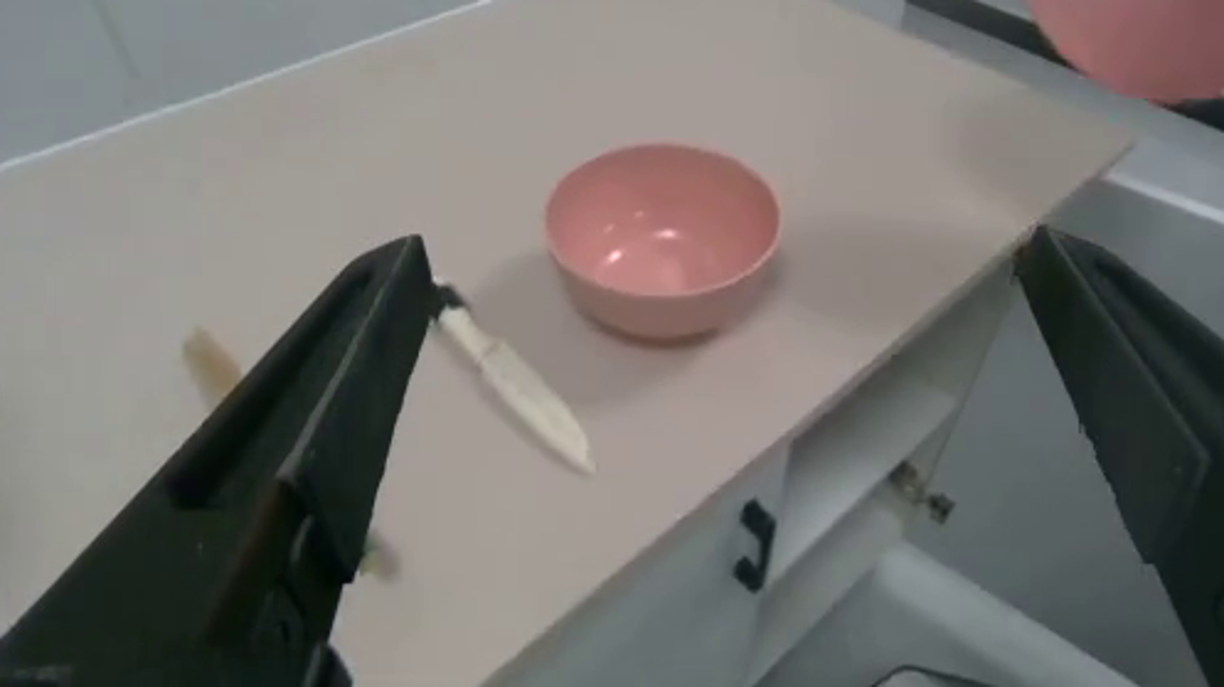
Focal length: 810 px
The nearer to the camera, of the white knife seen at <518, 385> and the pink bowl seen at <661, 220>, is the white knife.
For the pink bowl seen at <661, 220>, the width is 14 centimeters.
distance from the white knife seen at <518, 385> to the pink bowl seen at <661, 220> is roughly 16 centimeters
